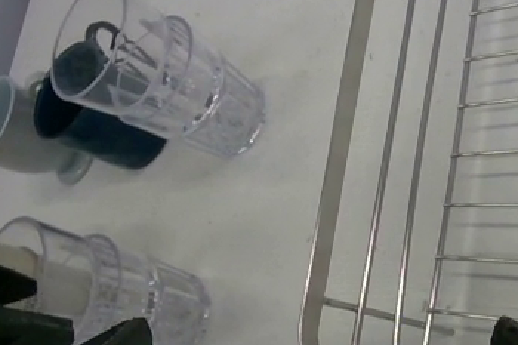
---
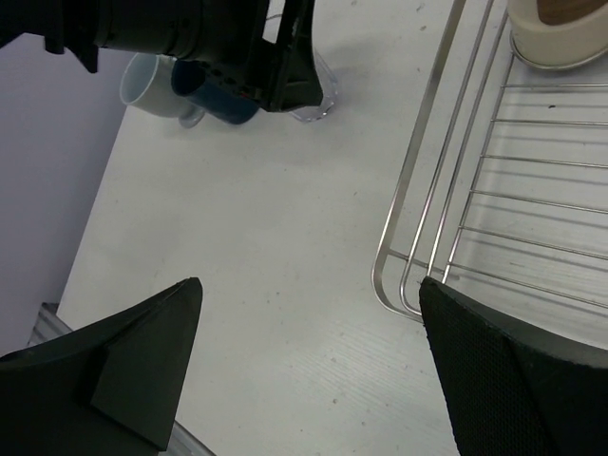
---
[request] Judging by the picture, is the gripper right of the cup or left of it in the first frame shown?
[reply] right
